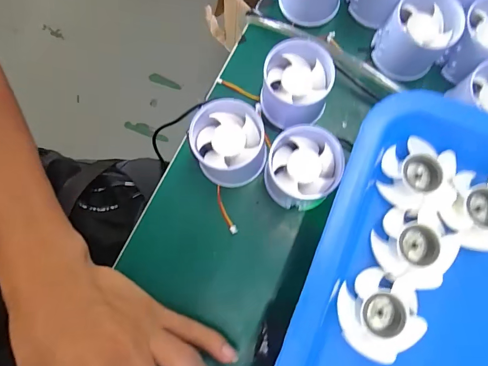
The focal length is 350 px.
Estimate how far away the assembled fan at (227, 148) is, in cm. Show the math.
Endpoints: (227, 98), (227, 188)
Physical size: about 6.8 cm
Apparent size = 188 - 98 = 90 px
Depth = focal length * physical size / apparent size = 350 * 6.8 / 90 = 26.4 cm
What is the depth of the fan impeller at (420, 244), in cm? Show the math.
Endpoints: (370, 246), (460, 246)
Physical size: about 5.1 cm
Apparent size = 460 - 370 = 90 px
Depth = focal length * physical size / apparent size = 350 * 5.1 / 90 = 19.8 cm
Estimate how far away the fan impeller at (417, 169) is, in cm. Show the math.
Endpoints: (381, 171), (456, 171)
Physical size: about 4.5 cm
Apparent size = 456 - 381 = 75 px
Depth = focal length * physical size / apparent size = 350 * 4.5 / 75 = 21.0 cm
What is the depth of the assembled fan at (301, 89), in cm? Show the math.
Endpoints: (287, 38), (287, 128)
Physical size: about 7.0 cm
Apparent size = 128 - 38 = 90 px
Depth = focal length * physical size / apparent size = 350 * 7.0 / 90 = 27.2 cm
